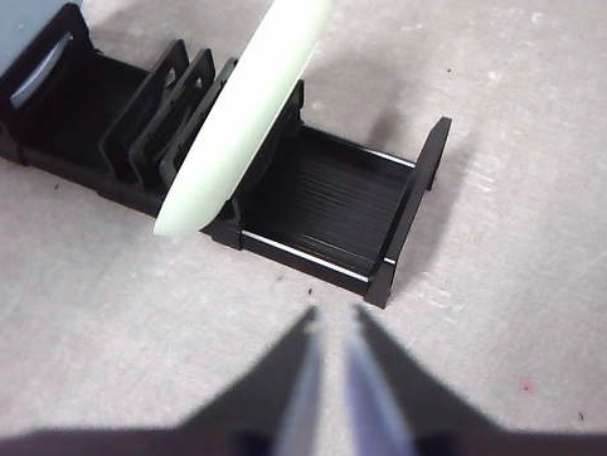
Between the spot at (299, 150) and the green plate at (248, 97), the object deeper in the scene is the spot at (299, 150).
The camera depth at the spot at (265, 37) is 0.266 meters.
As far as I can tell, the spot at (233, 320) is 0.406 meters from the camera.
In this image, the depth of the spot at (108, 374) is roughly 0.392 meters.
The camera is separated from the spot at (159, 139) by 0.396 meters.
The z-distance from the camera to the spot at (141, 319) is 0.408 meters.
Measured from the camera, the spot at (299, 102) is 0.424 meters away.
